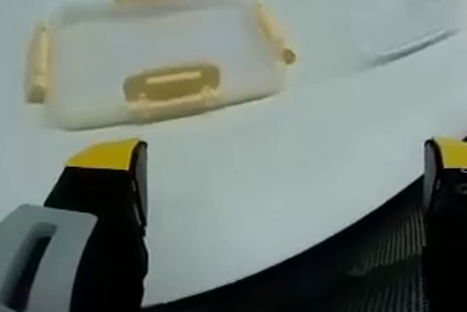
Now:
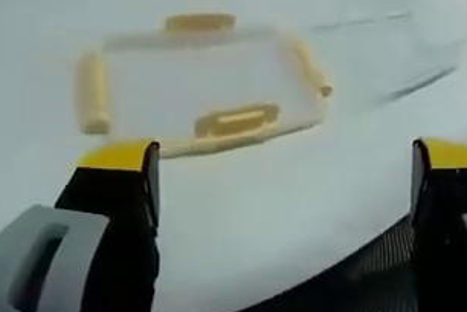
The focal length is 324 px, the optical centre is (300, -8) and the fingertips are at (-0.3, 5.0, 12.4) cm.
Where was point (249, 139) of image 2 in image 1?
[194, 108]
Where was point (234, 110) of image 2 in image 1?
[165, 70]
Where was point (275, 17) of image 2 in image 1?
out of view
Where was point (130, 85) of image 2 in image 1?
[76, 55]
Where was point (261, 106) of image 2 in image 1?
[196, 66]
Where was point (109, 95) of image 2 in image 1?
[51, 64]
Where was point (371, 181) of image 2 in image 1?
[351, 157]
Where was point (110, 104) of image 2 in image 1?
[52, 73]
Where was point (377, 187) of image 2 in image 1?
[359, 162]
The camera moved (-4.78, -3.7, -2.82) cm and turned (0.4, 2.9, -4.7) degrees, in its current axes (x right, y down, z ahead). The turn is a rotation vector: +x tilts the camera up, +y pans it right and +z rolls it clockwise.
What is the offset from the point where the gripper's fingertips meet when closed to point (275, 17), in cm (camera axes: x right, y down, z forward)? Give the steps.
In image 1: out of view, so can't triangulate
Depth by eye ≈ 34.5 cm
Right of the camera = (x - centre x) × depth / focal length = (275 - 300) × 34.5 / 324 = -2.7 cm
Down from the camera = (y - centre y) × depth / focal length = (17 - (-8)) × 34.5 / 324 = 2.7 cm
From the fingertips = (right, down, depth) - fingertips = (-2.7, 2.7, 34.5) - (-0.3, 5.0, 12.4) = (-2.4, -2.3, 22.1) cm
Between the fingers? no
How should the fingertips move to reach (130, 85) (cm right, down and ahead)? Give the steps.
In image 1: (76, 55)
Lens distortion: too large to triangulate
Depth by eye ≈ 21.3 cm
Right of the camera ≈ -12.8 cm
Down from the camera ≈ 7.0 cm
From the fingertips = (right, down, depth) - fingertips = (-12.8, 7.0, 21.3) - (-0.3, 5.0, 12.4) = (-12.5, 2.0, 8.9) cm
Between the fingers? no
